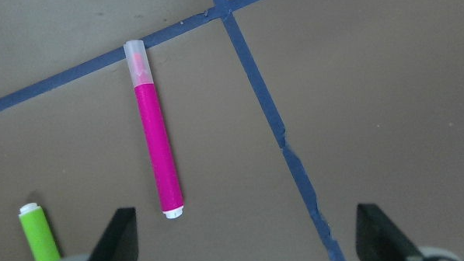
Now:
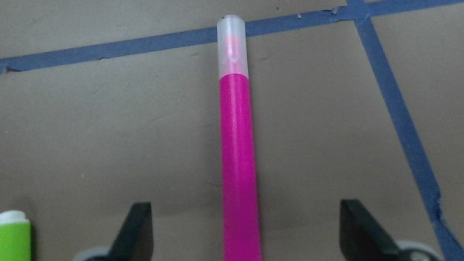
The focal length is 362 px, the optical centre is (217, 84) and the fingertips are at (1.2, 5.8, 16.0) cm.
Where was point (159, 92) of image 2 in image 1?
[97, 105]
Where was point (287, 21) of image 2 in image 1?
[173, 29]
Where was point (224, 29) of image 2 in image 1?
[128, 51]
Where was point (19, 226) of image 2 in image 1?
[35, 213]
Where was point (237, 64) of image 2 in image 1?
[143, 76]
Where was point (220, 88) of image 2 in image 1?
[136, 96]
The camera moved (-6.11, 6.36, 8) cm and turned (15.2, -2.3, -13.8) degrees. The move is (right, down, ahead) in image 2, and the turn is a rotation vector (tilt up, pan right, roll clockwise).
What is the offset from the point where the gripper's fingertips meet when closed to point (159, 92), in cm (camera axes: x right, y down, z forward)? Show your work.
Match in image 1: (97, 105)
Lens distortion: small
With the camera's turn undone = (97, 105) rotated by (-15.2, 2.3, 13.8) degrees = (95, 174)
Parallax in y = 174 - 92 = 82 px
Pixels from centre = 174 - 84 = 90 px
Depth = (focal length * move down - pixels from centre * move ahead) / parallax = (362 * 6.36 - 90 * 8) / 82 = (2302.32 - 720) / 82 = 1582.32 / 82 = 19.3 cm
Right of the camera = (x - centre x) * depth / focal length = (159 - 217) * 19.3 / 362 = -3.1 cm
Down from the camera = (y - centre y) * depth / focal length = (92 - 84) * 19.3 / 362 = 0.4 cm
From the fingertips = (right, down, depth) - fingertips = (-3.1, 0.4, 19.3) - (1.2, 5.8, 16.0) = (-4.3, -5.4, 3.3) cm
Between the fingers? no
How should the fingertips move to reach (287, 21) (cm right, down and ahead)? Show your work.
Match in image 1: (173, 29)
Lens distortion: small
With the camera's turn undone = (173, 29) rotated by (-15.2, 2.3, 13.8) degrees = (191, 118)
Parallax in y = 118 - 21 = 97 px
Pixels from centre = 118 - 84 = 34 px
Depth = (focal length * move down - pixels from centre * move ahead) / parallax = (362 * 6.36 - 34 * 8) / 97 = (2302.32 - 272) / 97 = 2030.32 / 97 = 20.9 cm
Right of the camera = (x - centre x) * depth / focal length = (287 - 217) * 20.9 / 362 = 4.0 cm
Down from the camera = (y - centre y) * depth / focal length = (21 - 84) * 20.9 / 362 = -3.6 cm
From the fingertips = (right, down, depth) - fingertips = (4.0, -3.6, 20.9) - (1.2, 5.8, 16.0) = (2.8, -9.4, 4.9) cm
Between the fingers? no
